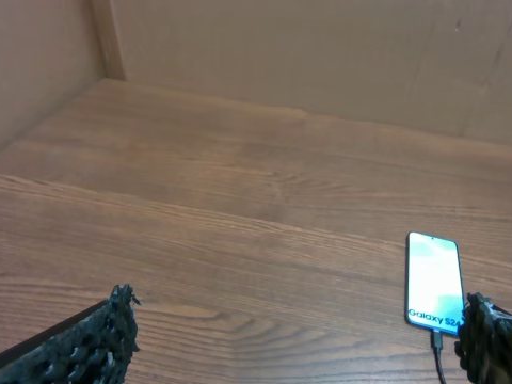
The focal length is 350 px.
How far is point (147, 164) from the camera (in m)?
0.609
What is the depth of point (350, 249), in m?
0.513
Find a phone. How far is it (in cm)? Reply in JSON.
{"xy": [435, 304], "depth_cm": 44.9}
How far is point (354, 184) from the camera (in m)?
0.630
